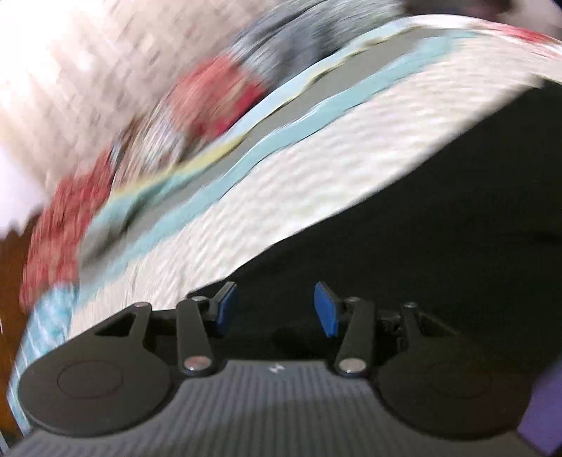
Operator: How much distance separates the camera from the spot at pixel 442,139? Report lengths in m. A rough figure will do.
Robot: Along the camera's viewing axis, the spot at pixel 442,139 is 0.23 metres out.
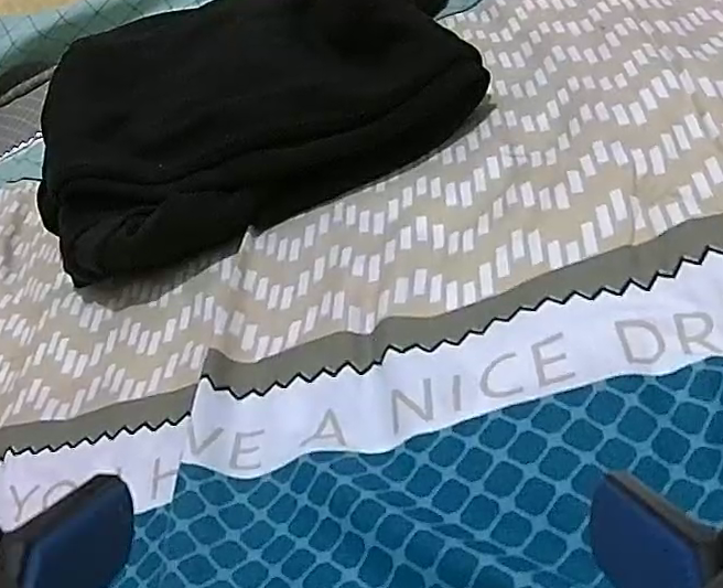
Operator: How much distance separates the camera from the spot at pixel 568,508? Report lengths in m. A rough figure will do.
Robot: Along the camera's viewing axis, the spot at pixel 568,508 is 0.20 metres out.
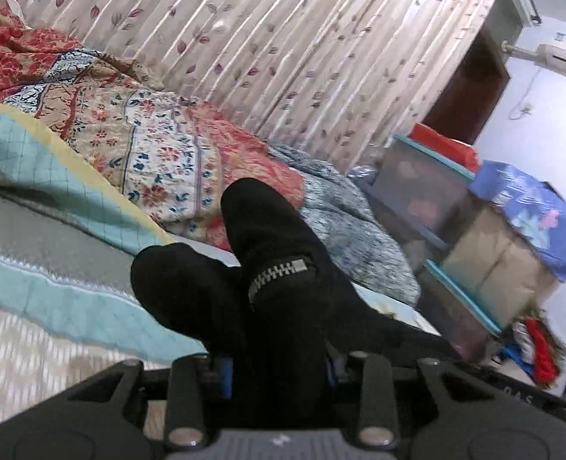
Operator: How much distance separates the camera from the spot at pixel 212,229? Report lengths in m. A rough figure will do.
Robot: Along the camera's viewing axis, the spot at pixel 212,229 is 0.56 metres out.
